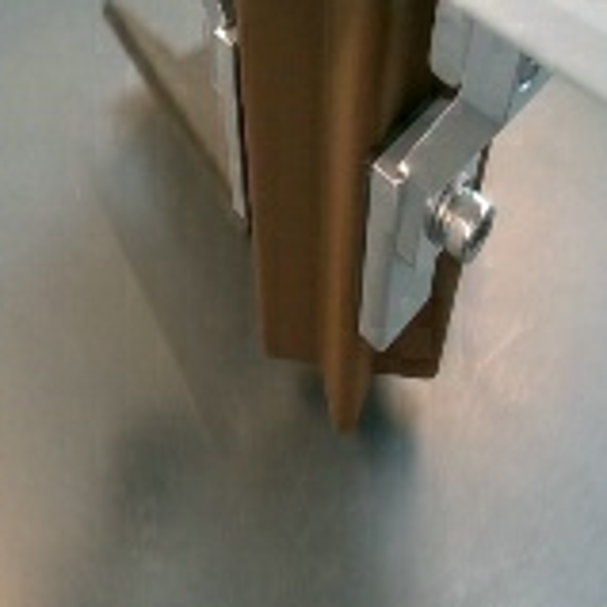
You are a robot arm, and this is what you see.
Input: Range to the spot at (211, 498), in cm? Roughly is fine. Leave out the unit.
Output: 18
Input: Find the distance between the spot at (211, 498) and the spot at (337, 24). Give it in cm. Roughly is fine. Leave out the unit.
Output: 11
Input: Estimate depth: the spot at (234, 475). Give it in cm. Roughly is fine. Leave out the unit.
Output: 18
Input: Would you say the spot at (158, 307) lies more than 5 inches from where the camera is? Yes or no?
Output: Yes.
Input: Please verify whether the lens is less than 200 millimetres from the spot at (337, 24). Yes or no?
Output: Yes.
